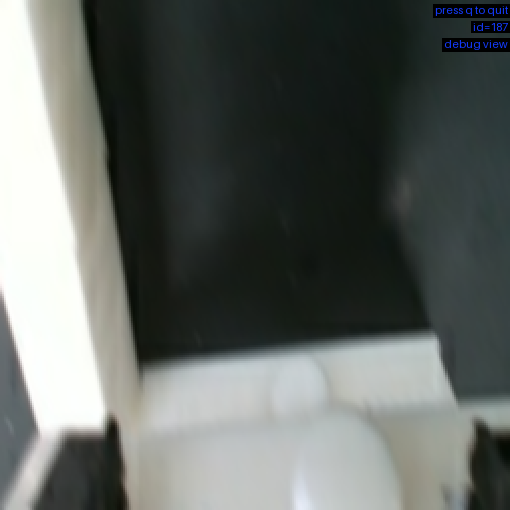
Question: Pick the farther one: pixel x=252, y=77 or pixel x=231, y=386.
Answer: Looks like pixel x=231, y=386.

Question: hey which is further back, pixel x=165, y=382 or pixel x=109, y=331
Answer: Pixel x=165, y=382 is the more distant one.

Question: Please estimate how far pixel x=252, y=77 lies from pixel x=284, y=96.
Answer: I get 1.0 cm.

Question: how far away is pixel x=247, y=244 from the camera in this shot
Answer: The depth is 14.4 cm.

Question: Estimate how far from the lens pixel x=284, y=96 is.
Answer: Roughly 12.7 cm from the viewpoint.

